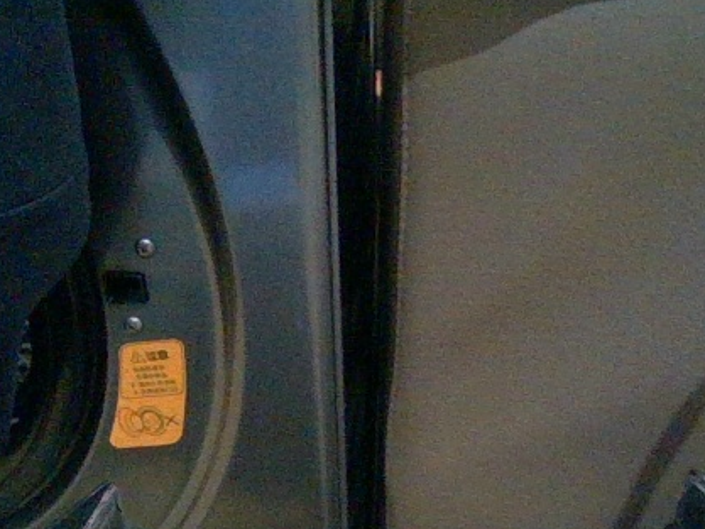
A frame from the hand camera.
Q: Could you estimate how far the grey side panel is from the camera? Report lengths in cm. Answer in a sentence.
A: The grey side panel is at a depth of 29.6 centimetres.
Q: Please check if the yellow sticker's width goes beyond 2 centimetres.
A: yes
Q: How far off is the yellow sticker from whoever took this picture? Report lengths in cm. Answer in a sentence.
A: From the lens, the yellow sticker is about 31.9 centimetres away.
